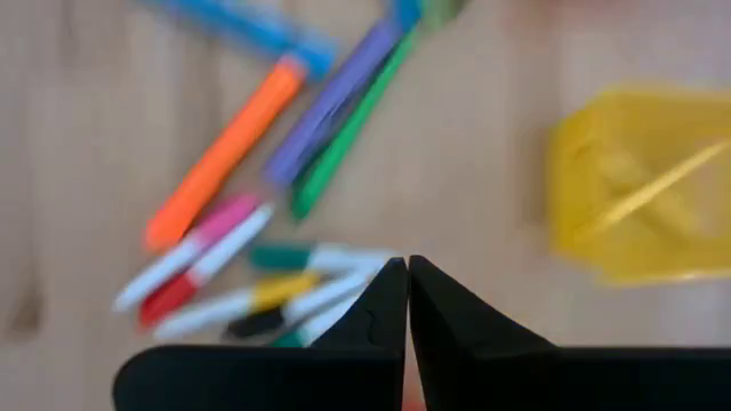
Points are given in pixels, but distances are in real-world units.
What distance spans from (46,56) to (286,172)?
0.433ft

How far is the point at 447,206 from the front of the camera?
0.232m

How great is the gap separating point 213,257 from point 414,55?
6.50 inches

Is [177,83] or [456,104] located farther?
[456,104]

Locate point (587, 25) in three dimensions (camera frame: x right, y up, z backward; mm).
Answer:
(152, 125, -252)

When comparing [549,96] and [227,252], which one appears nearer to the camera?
[227,252]

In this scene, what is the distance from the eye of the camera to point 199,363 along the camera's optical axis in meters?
0.035

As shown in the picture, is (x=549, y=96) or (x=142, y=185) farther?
(x=549, y=96)

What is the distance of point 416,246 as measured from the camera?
22.8 cm

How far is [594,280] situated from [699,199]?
0.097 meters

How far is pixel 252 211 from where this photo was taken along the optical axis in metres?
0.198

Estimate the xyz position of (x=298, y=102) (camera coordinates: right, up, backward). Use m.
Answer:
(-0.039, 0.060, -0.211)

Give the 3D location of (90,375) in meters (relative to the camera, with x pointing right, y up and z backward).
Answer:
(-0.144, -0.088, -0.190)

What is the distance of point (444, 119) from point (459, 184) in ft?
0.138

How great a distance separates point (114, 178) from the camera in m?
0.192

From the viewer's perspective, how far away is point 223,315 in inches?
7.85

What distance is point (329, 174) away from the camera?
0.691ft

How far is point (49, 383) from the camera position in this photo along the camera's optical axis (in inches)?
7.35

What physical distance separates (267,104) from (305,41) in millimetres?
48

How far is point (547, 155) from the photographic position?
0.810ft

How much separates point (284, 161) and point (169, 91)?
0.238ft
